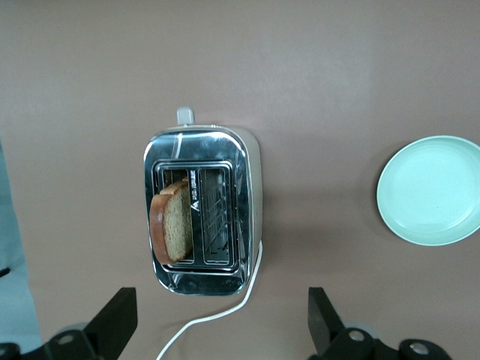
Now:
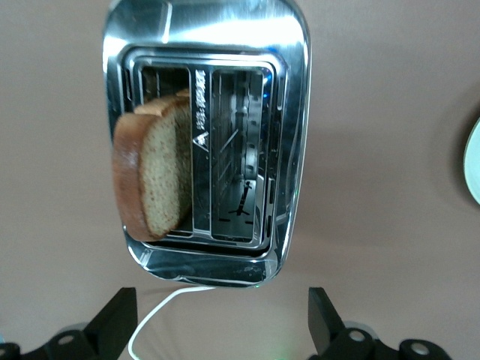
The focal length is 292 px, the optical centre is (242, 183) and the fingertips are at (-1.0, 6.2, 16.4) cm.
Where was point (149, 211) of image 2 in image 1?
[168, 245]
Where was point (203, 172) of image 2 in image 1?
[197, 222]
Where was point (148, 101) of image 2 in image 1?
[167, 186]
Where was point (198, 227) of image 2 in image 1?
[196, 256]
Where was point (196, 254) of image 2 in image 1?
[196, 274]
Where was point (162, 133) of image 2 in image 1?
[174, 203]
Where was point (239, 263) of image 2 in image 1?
[222, 278]
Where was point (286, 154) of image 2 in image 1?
[241, 209]
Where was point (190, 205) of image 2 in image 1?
[192, 244]
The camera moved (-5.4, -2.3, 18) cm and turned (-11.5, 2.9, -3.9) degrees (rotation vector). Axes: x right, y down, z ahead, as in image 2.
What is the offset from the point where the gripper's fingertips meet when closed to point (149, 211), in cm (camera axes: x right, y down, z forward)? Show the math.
In image 1: (168, 245)
Lens distortion: small
Corrected for the turn = (168, 245) rotated by (11.5, -2.9, 3.9) degrees = (152, 180)
Parallax in y = 180 - 211 = -31 px
Pixels from centre = 180 - 183 = -3 px
Depth = (focal length · move down - pixels from centre · move ahead) / parallax = (292 · (-2.3) - (-3) · 18) / (-31) = (-671.6 - (-54)) / (-31) = -617.6 / (-31) = 19.9 cm
Right of the camera = (x - centre x) · depth / focal length = (149 - 242) · 19.9 / 292 = -6.3 cm
Down from the camera = (y - centre y) · depth / focal length = (211 - 183) · 19.9 / 292 = 1.9 cm
From the fingertips = (right, down, depth) - fingertips = (-6.3, 1.9, 19.9) - (-1.0, 6.2, 16.4) = (-5.3, -4.3, 3.5) cm
Between the fingers? no
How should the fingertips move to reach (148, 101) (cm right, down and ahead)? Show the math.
In image 1: (167, 186)
Lens distortion: small, but the shift is too small to rely on once the turn is undone
Depth by eye ≈ 21.9 cm
Right of the camera = (x - centre x) · depth / focal length = (148 - 242) · 21.9 / 292 = -7.0 cm
Down from the camera = (y - centre y) · depth / focal length = (101 - 183) · 21.9 / 292 = -6.1 cm
From the fingertips = (right, down, depth) - fingertips = (-7.0, -6.1, 21.9) - (-1.0, 6.2, 16.4) = (-6.0, -12.3, 5.5) cm
Between the fingers? no
